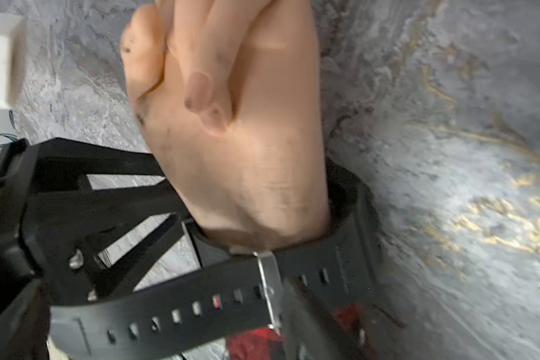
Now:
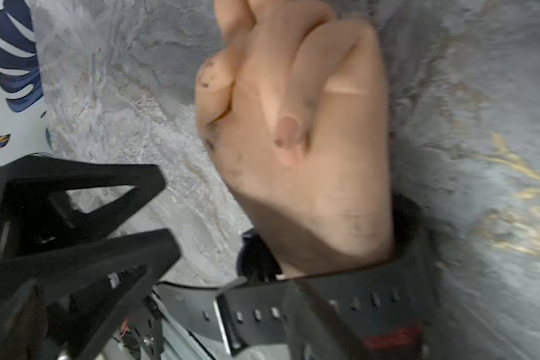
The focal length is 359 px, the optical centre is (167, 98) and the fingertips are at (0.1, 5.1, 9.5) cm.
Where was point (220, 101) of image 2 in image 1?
[149, 70]
